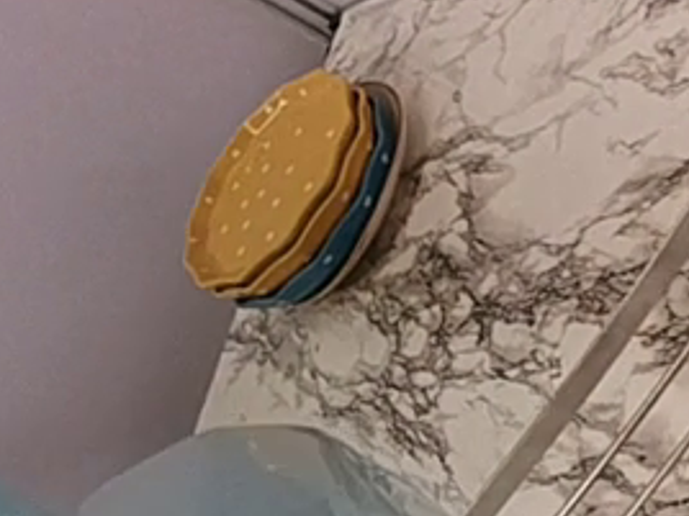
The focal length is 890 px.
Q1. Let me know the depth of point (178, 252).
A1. 87.4 centimeters

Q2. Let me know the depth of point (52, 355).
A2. 80.0 centimeters

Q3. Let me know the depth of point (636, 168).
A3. 46.5 centimeters

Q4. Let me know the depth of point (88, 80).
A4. 83.6 centimeters

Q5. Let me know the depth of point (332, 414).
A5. 61.7 centimeters

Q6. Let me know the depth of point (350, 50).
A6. 83.9 centimeters

